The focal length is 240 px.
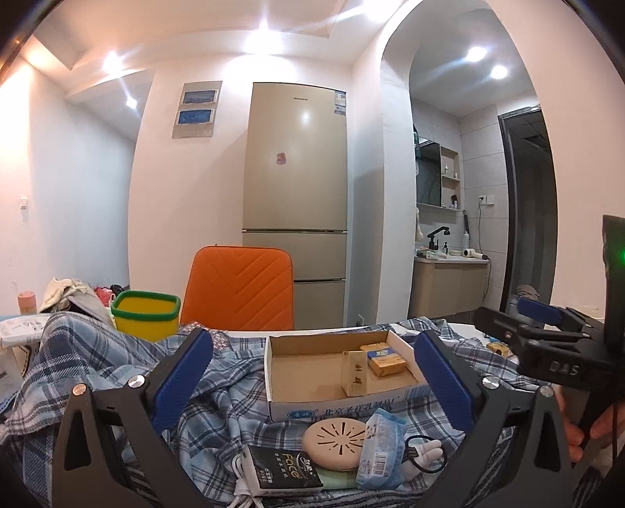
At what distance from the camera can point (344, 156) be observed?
1.159m

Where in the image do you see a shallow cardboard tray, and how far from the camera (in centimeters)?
(335, 404), 24.5 centimeters

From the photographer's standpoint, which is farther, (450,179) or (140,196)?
(450,179)

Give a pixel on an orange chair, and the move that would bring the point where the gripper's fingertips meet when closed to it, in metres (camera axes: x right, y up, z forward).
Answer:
(240, 289), offset (-0.217, -0.052, 0.580)

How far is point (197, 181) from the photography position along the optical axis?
1466 millimetres

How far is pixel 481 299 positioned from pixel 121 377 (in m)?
2.185

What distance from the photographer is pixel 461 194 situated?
193.0 cm

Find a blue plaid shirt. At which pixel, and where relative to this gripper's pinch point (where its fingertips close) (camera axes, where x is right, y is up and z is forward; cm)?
(234, 386), offset (-11.2, -14.8, 17.2)

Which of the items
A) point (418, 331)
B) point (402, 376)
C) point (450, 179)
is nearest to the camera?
point (402, 376)

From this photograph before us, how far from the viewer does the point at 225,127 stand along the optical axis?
1.451m

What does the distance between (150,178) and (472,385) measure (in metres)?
1.896

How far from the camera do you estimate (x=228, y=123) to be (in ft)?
4.759

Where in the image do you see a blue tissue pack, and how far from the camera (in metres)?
(381, 446), 0.157 metres

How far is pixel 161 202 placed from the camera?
1.422 m

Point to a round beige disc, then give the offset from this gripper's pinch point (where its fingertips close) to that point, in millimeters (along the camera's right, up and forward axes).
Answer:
(335, 441), offset (25, -151, 64)

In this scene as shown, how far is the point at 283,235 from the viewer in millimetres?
1136

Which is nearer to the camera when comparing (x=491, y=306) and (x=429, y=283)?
(x=429, y=283)

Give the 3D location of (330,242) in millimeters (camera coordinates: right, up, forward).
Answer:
(96, 90, 1194)

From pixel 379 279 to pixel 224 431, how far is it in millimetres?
1278

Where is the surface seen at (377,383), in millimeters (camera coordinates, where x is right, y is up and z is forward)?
(104, -193, 334)

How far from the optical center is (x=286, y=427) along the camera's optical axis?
0.226 meters

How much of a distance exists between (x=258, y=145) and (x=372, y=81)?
1.012 m
